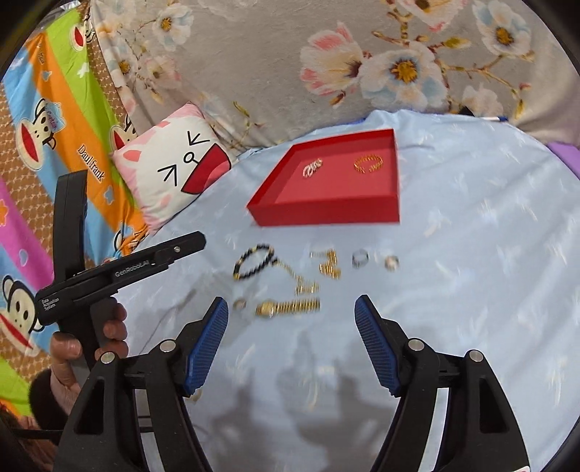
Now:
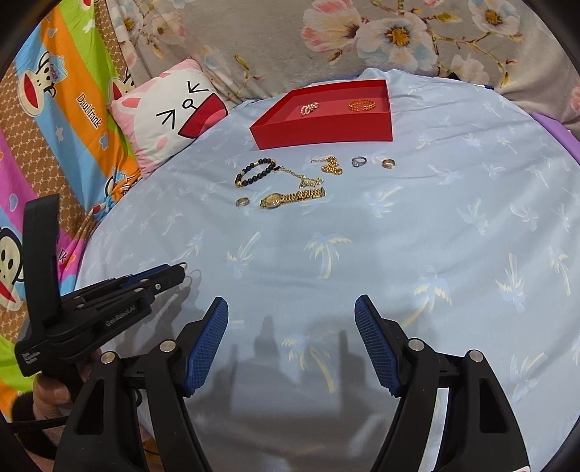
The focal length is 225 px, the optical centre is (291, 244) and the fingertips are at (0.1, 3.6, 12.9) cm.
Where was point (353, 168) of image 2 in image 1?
[353, 270]
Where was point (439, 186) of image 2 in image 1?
[444, 296]
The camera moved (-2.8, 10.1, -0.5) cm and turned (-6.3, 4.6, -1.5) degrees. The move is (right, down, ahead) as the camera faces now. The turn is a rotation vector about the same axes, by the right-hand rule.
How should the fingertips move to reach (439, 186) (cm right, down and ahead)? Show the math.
In image 1: (444, 296)
Lens distortion: too large to triangulate
Estimated depth ≈ 20.9 cm
Right of the camera ≈ 16.8 cm
Down from the camera ≈ -6.5 cm
From the fingertips = (right, down, depth) - fingertips = (16.8, -6.5, 20.9) - (0.1, 3.6, 12.9) = (16.7, -10.1, 8.0) cm
Between the fingers? no
